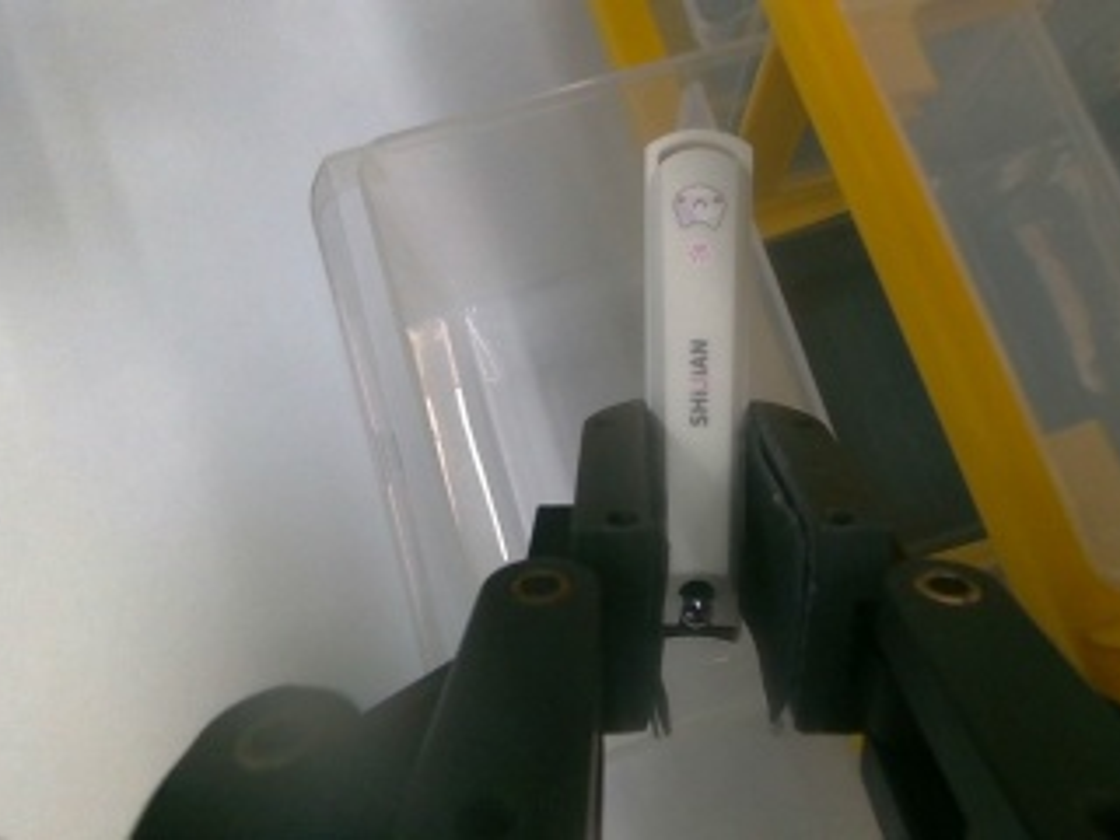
Prompt: How much length does the white nail clipper have (inches)? Leave out the unit.
Response: 2.3

Prompt: How far does the camera sit from the white nail clipper (inches)? Leave out the unit.
Response: 3.5

Prompt: What gripper opening do I need for the white nail clipper (inches)? Leave out the unit.
Response: 0.4

